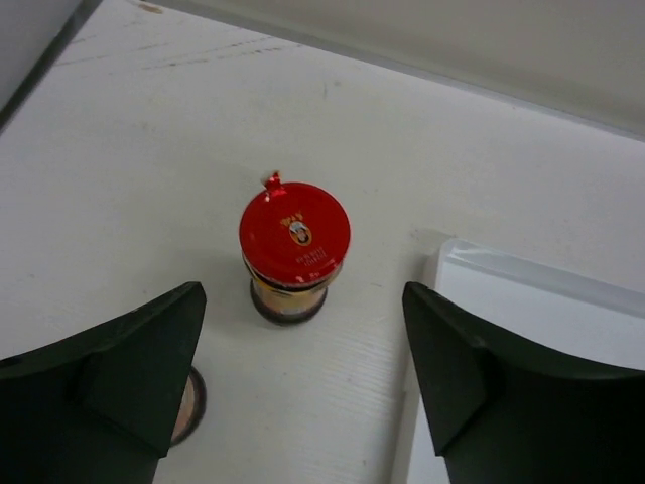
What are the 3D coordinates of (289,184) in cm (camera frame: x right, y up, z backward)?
(-1.6, 3.9, -24.0)

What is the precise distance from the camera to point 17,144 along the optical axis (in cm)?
38.5

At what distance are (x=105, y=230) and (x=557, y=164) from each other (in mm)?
483

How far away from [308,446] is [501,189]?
0.32 m

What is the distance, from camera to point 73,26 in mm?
456

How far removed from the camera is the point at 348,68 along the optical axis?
18.37 inches

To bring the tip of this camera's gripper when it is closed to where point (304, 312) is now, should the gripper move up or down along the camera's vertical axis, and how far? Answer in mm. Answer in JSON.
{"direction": "down", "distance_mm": 35}

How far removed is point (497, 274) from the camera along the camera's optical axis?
0.38 m

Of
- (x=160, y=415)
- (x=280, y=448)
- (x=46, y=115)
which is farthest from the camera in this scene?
(x=46, y=115)

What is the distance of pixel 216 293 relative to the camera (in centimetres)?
34.8

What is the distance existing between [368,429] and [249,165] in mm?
269

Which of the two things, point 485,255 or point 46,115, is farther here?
point 46,115

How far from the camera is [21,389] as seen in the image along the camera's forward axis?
2.40 inches

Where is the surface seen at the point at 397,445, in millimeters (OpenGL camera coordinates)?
(66, -157, -311)

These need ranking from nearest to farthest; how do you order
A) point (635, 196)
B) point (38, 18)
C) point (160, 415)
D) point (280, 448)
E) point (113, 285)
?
1. point (160, 415)
2. point (280, 448)
3. point (113, 285)
4. point (635, 196)
5. point (38, 18)

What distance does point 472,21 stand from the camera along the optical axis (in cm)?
42.8

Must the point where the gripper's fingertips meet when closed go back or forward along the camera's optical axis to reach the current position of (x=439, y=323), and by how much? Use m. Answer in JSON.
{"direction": "back", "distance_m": 0.043}

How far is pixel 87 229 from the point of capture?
359mm

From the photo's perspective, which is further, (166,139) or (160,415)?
(166,139)

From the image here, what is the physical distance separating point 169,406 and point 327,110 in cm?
38.2

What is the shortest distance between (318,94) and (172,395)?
39.6 cm

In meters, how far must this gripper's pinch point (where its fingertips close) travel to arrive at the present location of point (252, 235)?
0.09

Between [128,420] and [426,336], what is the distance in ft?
0.28

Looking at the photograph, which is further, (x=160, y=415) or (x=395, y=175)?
(x=395, y=175)

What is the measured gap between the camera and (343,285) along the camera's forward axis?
1.189 feet

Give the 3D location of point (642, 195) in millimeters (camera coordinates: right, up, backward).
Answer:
(369, 59, -439)

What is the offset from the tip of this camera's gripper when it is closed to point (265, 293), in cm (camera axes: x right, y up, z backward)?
(-2.8, -1.4, -11.3)
